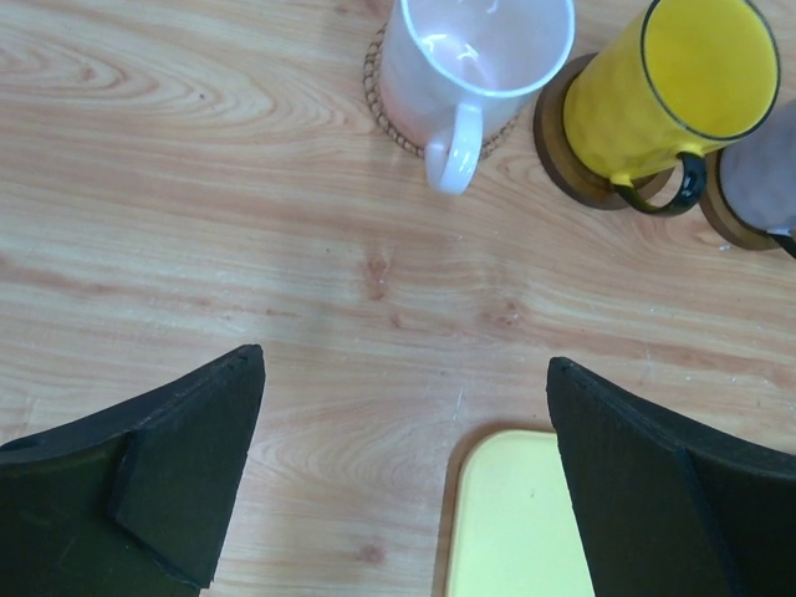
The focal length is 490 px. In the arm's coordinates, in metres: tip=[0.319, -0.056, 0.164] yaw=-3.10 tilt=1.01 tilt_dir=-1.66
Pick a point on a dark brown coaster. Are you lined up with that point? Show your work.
Dark brown coaster: at (587, 187)
Where the gripper would land if lowered straight down: (353, 363)
Gap right in the picture ~ 0.152 m
Gap up in the picture ~ 0.122 m
Picture right, in the arm's axes = (cos(yaw), sin(yaw)) = (cos(-3.10), sin(-3.10)) = (-0.999, -0.042)
Picture up, in the arm's axes = (-sin(yaw), cos(yaw)) = (0.042, -0.999)
Move = gap right * picture right + gap up * picture up = 0.152 * (-0.999, -0.042) + 0.122 * (0.042, -0.999) = (-0.147, -0.128) m
Target = tip + move = (0.319, -0.056) + (-0.147, -0.128) = (0.172, -0.184) m
Distance to move = sqrt((-0.147)**2 + (-0.128)**2) = 0.195 m
Lined up (within 0.02 m)? 0.195 >= 0.02, so no
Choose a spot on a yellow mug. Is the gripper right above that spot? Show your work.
Yellow mug: at (687, 81)
Where the gripper would land if lowered straight down: (353, 363)
Gap right in the picture ~ 0.200 m
Gap up in the picture ~ 0.183 m
Picture right, in the arm's axes = (cos(yaw), sin(yaw)) = (cos(-3.10), sin(-3.10)) = (-0.999, -0.042)
Picture up, in the arm's axes = (-sin(yaw), cos(yaw)) = (0.042, -0.999)
Move = gap right * picture right + gap up * picture up = 0.200 * (-0.999, -0.042) + 0.183 * (0.042, -0.999) = (-0.192, -0.191) m
Target = tip + move = (0.319, -0.056) + (-0.192, -0.191) = (0.127, -0.247) m
Distance to move = sqrt((-0.192)**2 + (-0.191)**2) = 0.271 m
Lined up (within 0.02 m)? 0.271 >= 0.02, so no
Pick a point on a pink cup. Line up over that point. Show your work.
Pink cup: at (465, 62)
Where the gripper would land if lowered straight down: (353, 363)
Gap right in the picture ~ 0.064 m
Gap up in the picture ~ 0.196 m
Picture right, in the arm's axes = (cos(yaw), sin(yaw)) = (cos(-3.10), sin(-3.10)) = (-0.999, -0.042)
Picture up, in the arm's axes = (-sin(yaw), cos(yaw)) = (0.042, -0.999)
Move = gap right * picture right + gap up * picture up = 0.064 * (-0.999, -0.042) + 0.196 * (0.042, -0.999) = (-0.056, -0.198) m
Target = tip + move = (0.319, -0.056) + (-0.056, -0.198) = (0.263, -0.254) m
Distance to move = sqrt((-0.056)**2 + (-0.198)**2) = 0.206 m
Lined up before moving (within 0.02 m)? 0.206 >= 0.02, so no
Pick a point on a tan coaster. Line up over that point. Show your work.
Tan coaster: at (391, 131)
Where the gripper would land if lowered straight down: (353, 363)
Gap right in the picture ~ 0.017 m
Gap up in the picture ~ 0.146 m
Picture right, in the arm's axes = (cos(yaw), sin(yaw)) = (cos(-3.10), sin(-3.10)) = (-0.999, -0.042)
Picture up, in the arm's axes = (-sin(yaw), cos(yaw)) = (0.042, -0.999)
Move = gap right * picture right + gap up * picture up = 0.017 * (-0.999, -0.042) + 0.146 * (0.042, -0.999) = (-0.011, -0.147) m
Target = tip + move = (0.319, -0.056) + (-0.011, -0.147) = (0.308, -0.203) m
Distance to move = sqrt((-0.011)**2 + (-0.147)**2) = 0.147 m
Lined up before moving (within 0.02 m)? 0.147 >= 0.02, so no
